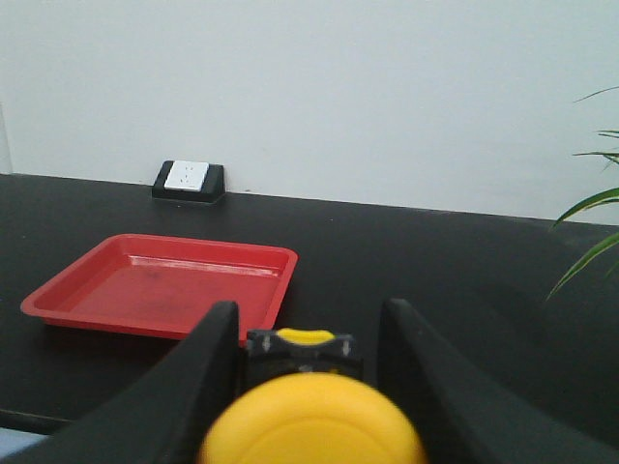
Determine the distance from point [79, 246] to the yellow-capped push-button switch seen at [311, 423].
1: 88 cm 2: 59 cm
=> 1
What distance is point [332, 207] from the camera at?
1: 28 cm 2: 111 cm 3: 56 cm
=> 2
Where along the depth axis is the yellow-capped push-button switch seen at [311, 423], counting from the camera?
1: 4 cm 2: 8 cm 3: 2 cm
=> 2
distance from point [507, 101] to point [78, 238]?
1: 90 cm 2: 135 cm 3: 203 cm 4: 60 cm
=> 1
